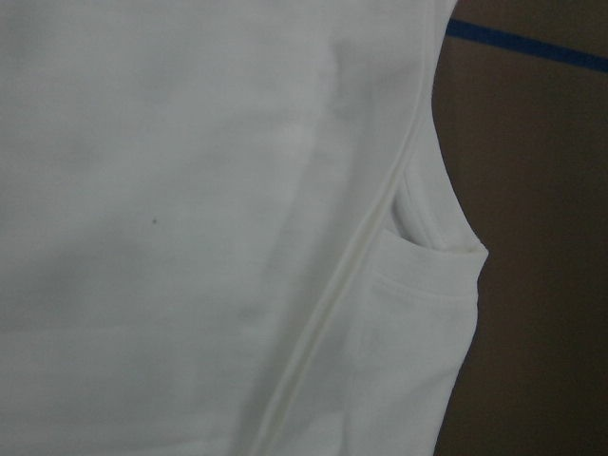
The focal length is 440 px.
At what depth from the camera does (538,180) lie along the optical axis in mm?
248

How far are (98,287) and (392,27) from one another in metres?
0.17

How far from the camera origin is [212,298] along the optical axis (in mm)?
168

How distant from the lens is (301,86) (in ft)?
0.62

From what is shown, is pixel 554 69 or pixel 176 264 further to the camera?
pixel 554 69

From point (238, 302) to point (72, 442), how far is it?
0.234 feet

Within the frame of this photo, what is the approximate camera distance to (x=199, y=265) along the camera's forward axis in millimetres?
167

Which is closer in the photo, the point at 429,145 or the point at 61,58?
the point at 61,58

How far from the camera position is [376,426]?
0.19 m

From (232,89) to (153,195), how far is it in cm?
5.3

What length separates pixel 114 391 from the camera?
5.96 inches

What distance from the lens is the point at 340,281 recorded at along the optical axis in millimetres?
190

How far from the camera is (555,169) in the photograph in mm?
255

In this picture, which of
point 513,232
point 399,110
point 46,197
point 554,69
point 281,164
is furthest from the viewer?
point 554,69

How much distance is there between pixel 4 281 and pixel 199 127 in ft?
0.28

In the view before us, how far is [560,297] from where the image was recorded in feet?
0.81

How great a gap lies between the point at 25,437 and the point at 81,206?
3.01 inches

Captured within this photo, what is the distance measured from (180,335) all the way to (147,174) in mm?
61

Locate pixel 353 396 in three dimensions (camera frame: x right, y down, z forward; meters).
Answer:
(0.021, 0.073, 0.188)

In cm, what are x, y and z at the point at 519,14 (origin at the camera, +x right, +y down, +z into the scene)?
(12.5, -12.3, 25.5)

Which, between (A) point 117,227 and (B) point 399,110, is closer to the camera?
(A) point 117,227

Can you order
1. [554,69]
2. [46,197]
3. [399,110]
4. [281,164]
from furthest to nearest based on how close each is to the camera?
[554,69] > [399,110] > [281,164] > [46,197]

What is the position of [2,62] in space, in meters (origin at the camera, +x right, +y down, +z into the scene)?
(-0.101, -0.055, 0.146)
